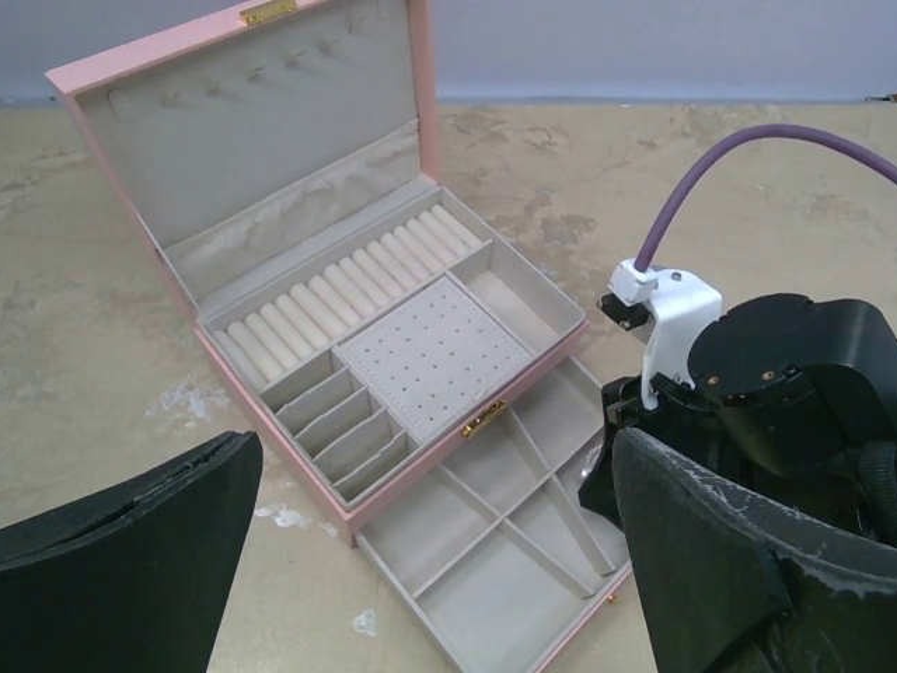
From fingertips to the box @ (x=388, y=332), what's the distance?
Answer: approx. 290 millimeters
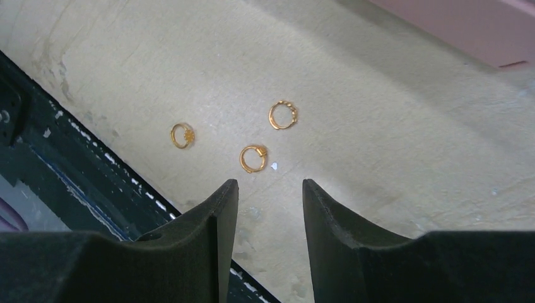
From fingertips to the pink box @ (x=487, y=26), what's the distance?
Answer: approx. 121 millimeters
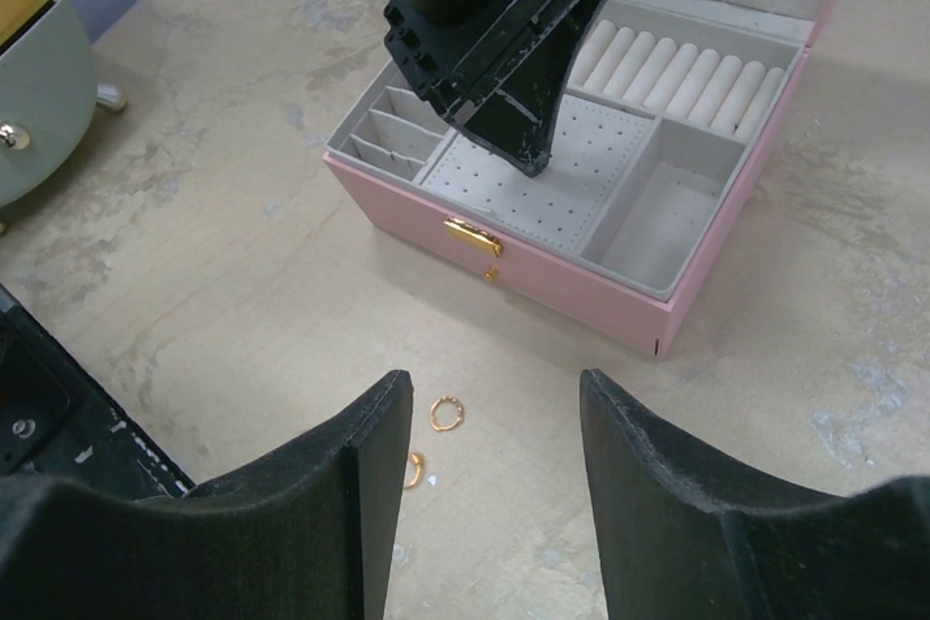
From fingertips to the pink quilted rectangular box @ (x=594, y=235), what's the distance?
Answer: approx. 163 millimeters
